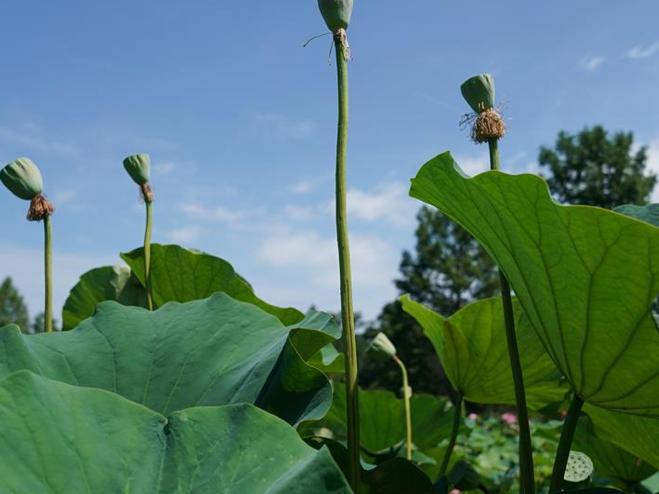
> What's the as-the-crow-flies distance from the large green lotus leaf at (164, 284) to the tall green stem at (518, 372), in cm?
roughly 87 cm
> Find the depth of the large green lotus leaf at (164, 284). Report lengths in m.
About 1.78 m.
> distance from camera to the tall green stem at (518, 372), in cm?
I'd say 112 cm.
